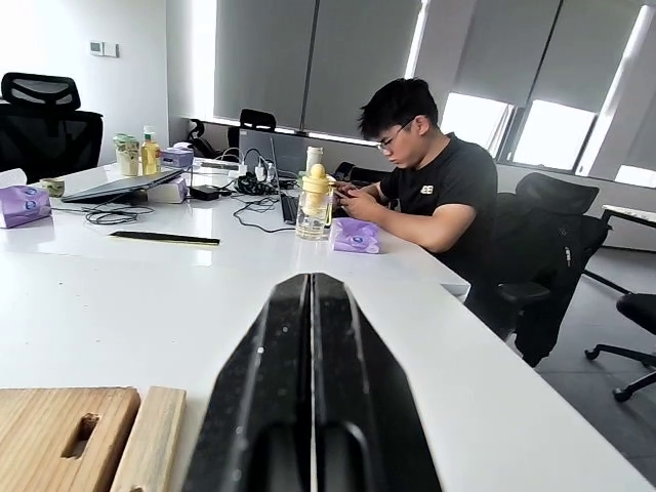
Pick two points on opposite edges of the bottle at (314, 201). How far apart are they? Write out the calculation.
True size: about 7.6 cm
Edges: (299, 199), (328, 203)
Size in the image = sqrt((328 - 299)^2 + (203 - 199)^2) = 29 px
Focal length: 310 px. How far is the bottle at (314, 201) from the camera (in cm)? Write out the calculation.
Depth = focal length * true size / size in the image = 310 * 7.6 / 29 = 81.2 cm
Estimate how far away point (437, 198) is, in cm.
99.2
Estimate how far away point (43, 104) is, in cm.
139.2
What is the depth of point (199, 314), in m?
0.442
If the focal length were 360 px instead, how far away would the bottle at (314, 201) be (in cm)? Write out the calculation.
Depth = focal length * true size / size in the image = 360 * 7.6 / 29 = 94.3 cm
